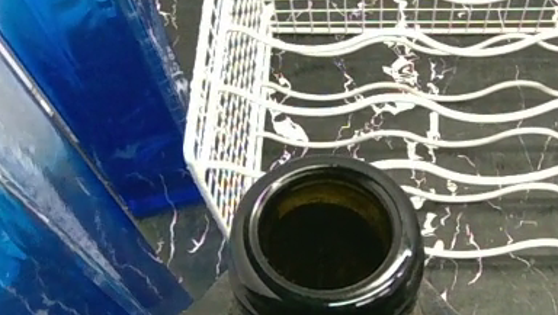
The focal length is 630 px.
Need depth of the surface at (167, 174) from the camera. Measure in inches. Looks like 15.5in.
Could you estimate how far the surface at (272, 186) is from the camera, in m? Looks like 0.098m.
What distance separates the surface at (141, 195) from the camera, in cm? Close to 40.6cm.
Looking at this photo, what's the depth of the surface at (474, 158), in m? About 0.417m.
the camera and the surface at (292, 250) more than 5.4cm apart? Yes
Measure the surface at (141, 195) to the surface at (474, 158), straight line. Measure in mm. Somewhere around 220mm.
